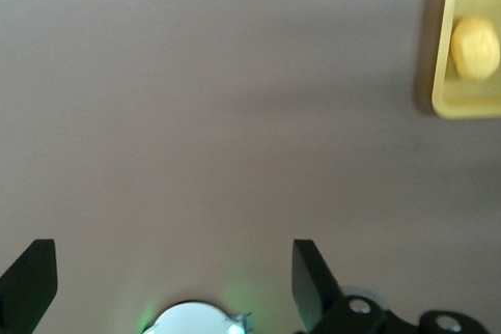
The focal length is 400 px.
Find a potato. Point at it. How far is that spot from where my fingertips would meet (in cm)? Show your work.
Where the fingertips would meet: at (175, 266), depth ≈ 16.4 cm
Potato: at (474, 47), depth ≈ 54.8 cm
Ahead = object depth − fingertip depth = 54.8 − 16.4 = 38.4 cm
Right of the fingertips ≈ 38.8 cm
Down from the fingertips ≈ -15.5 cm
Total distance = √(ahead² + right² + down²) = √(38.4² + 38.8² + (-15.5)²) = 56.7 cm
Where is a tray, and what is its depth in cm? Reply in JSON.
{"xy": [442, 85], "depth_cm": 58.7}
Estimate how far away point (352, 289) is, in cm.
70.1
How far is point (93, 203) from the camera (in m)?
0.662
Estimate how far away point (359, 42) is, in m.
0.583
